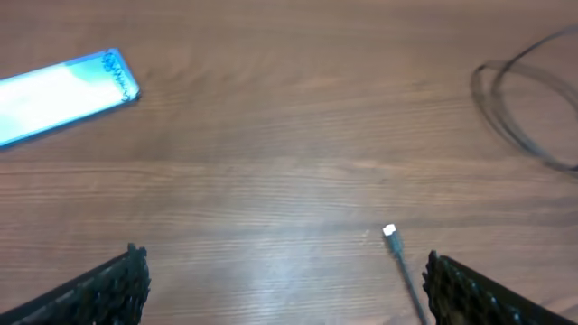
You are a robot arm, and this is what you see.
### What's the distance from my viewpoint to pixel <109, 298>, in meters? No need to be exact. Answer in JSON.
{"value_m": 0.08}

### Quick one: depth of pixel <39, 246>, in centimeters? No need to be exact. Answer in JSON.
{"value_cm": 25}

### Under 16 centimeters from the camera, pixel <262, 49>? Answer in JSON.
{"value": false}

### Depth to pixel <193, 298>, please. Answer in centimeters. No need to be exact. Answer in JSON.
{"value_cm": 26}

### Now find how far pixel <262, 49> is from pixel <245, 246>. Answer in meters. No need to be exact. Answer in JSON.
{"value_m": 0.26}

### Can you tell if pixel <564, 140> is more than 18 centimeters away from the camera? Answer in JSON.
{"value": true}

